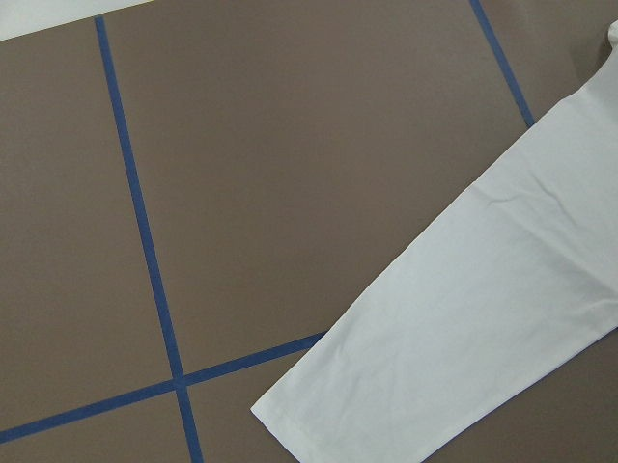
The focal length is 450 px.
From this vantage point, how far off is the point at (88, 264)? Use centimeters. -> Somewhere near 42 cm.
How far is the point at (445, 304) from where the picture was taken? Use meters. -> Roughly 0.41 m from the viewpoint.
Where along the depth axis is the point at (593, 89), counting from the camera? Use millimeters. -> Estimated at 462 mm.
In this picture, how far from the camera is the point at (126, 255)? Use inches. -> Maybe 17 in.
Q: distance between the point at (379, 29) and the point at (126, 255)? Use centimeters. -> Best guess: 35 cm.
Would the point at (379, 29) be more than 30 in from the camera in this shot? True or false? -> False.
